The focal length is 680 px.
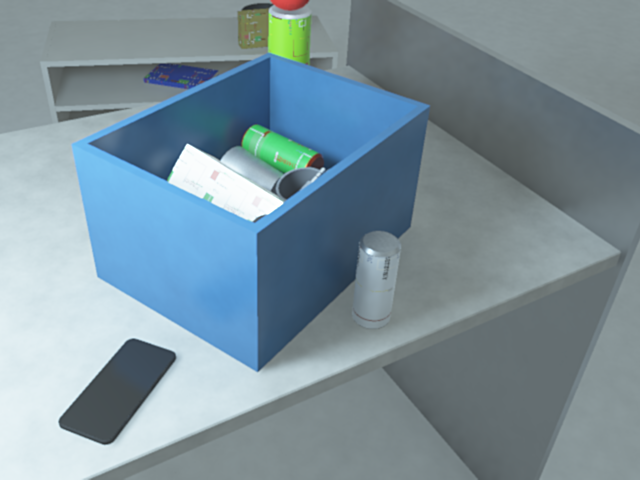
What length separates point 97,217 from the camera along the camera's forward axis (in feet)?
2.98

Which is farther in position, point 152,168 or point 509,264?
point 509,264

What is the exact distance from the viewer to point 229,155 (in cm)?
106.7

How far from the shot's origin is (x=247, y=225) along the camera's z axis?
2.427 ft

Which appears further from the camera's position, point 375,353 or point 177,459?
point 177,459

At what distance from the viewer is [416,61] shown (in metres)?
1.42

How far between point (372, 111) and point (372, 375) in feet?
3.43

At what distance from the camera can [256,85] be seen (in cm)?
111.1

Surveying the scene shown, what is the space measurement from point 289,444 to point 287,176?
0.96 meters

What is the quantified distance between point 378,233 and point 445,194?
0.37 meters

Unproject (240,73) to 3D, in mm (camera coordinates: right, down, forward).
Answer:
(-124, -260, 1064)

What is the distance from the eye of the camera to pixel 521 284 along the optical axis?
1.03 m

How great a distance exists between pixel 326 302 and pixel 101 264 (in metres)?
0.32

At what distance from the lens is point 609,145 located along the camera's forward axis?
106.6 centimetres

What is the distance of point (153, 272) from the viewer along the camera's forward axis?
89.3cm

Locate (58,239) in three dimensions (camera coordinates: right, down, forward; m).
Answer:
(-0.406, -0.001, 1.057)

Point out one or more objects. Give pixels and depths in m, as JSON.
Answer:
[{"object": "phone", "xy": [117, 391], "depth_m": 0.817}, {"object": "can", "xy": [280, 150], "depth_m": 1.076}]
